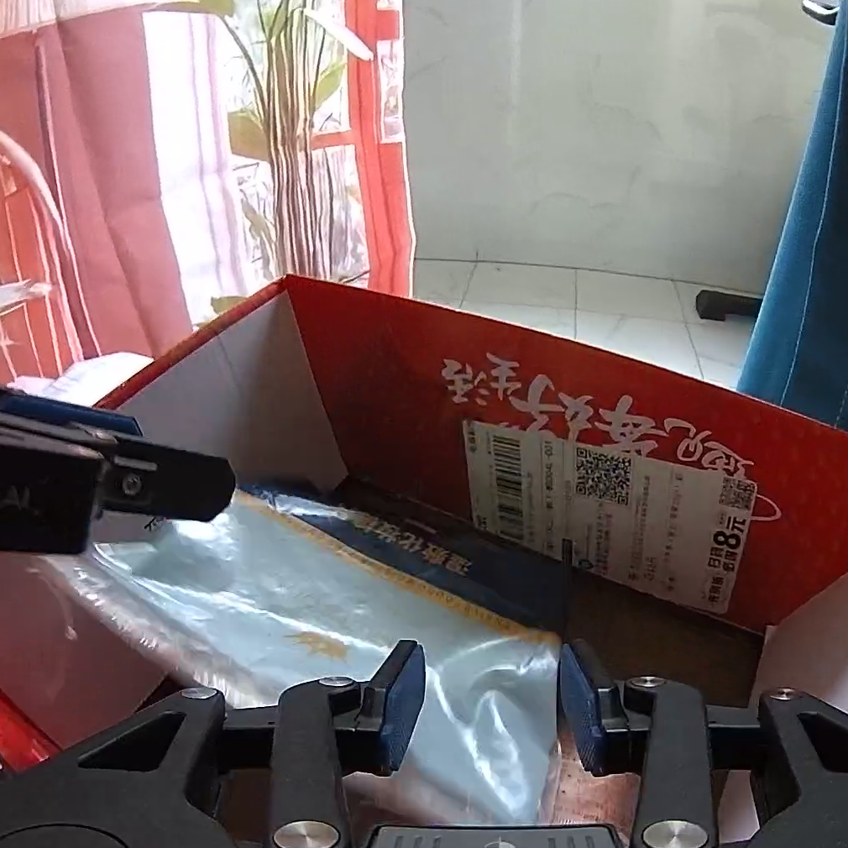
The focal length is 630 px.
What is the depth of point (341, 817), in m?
0.06
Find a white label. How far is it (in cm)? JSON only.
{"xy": [658, 527], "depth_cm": 26.2}
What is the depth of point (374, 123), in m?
0.69
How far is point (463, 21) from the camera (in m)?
1.33
